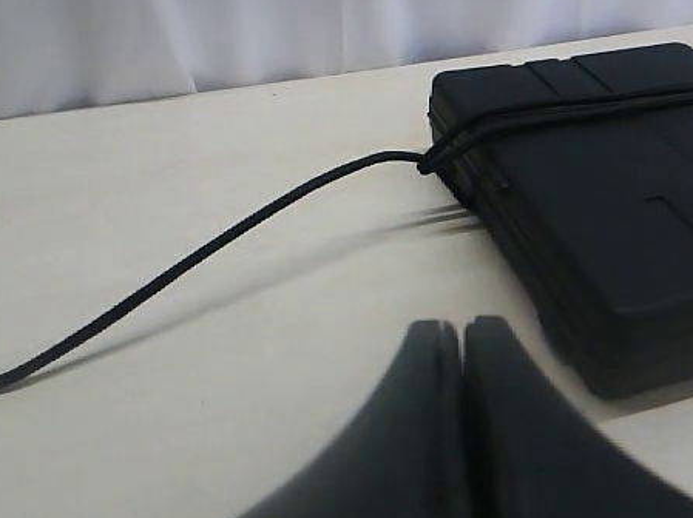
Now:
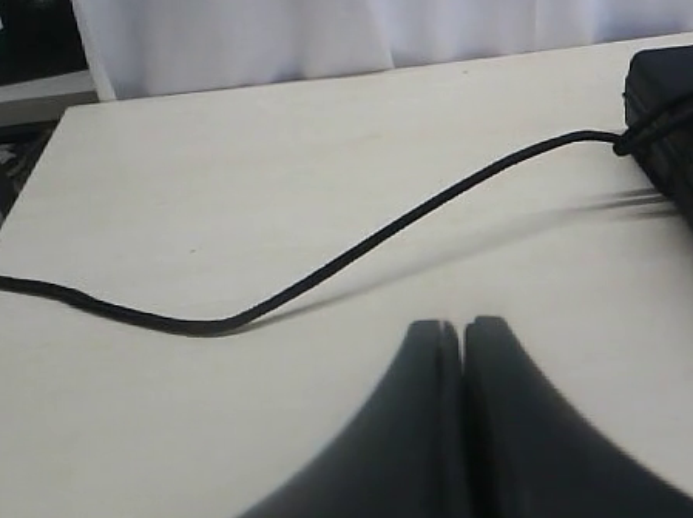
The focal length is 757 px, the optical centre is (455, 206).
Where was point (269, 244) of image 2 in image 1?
[52, 288]
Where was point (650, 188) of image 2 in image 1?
[456, 204]
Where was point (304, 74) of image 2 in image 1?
[94, 101]
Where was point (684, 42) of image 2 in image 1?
[481, 63]
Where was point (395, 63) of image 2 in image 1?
[198, 87]
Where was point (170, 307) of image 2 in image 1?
out of view
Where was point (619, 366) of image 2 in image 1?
hidden
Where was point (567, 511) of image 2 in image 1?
on the gripper
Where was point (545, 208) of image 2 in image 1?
[355, 230]
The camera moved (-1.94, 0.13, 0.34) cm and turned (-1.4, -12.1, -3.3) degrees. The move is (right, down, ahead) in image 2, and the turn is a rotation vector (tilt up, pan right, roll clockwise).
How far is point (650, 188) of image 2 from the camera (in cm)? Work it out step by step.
Match in image 1: (456, 204)
Lens distortion: small
With the camera's turn undone = (456, 204) rotated by (1.4, 12.1, 3.3) degrees = (619, 190)
Shift in x = 619 - 650 = -31 px
Pixels from centre = 619 - 455 = 164 px
Depth = (focal length * move right - pixels from centre * move ahead) / shift = (757 * (-1.94) - 164 * 0.34) / (-31) = (-1468.58 - 55.76) / (-31) = -1524.34 / (-31) = 49.2 cm
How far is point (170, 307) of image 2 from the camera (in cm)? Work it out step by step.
Match in image 1: out of view, so can't triangulate
Estimated depth ~ 42.7 cm
